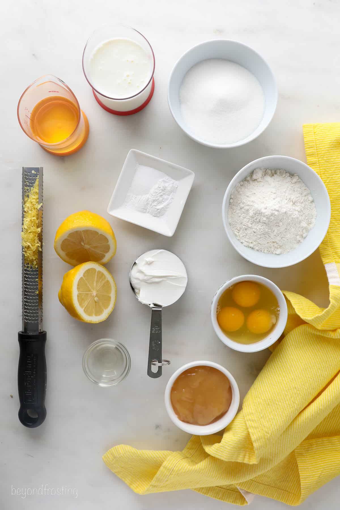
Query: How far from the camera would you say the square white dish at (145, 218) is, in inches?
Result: Close to 23.1 inches.
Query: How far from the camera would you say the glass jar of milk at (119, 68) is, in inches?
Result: Close to 21.9 inches.
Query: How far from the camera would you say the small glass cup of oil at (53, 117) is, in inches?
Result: Close to 22.6 inches.
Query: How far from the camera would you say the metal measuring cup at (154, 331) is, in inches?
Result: Close to 22.7 inches.
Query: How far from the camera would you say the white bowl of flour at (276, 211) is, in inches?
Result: Close to 21.4 inches.
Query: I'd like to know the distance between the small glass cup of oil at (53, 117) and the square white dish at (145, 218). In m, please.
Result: Roughly 0.165 meters.
